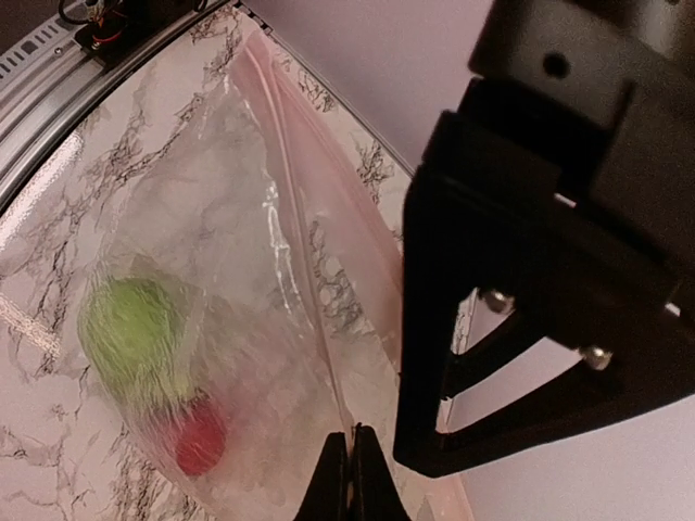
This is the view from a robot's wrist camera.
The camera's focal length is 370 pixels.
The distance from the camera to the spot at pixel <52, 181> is 288 millimetres.
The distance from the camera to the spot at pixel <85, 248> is 304 millimetres.
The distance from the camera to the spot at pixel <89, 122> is 319 millimetres.
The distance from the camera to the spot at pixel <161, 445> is 306 millimetres.
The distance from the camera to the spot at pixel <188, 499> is 314 millimetres.
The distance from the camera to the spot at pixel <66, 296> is 284 millimetres.
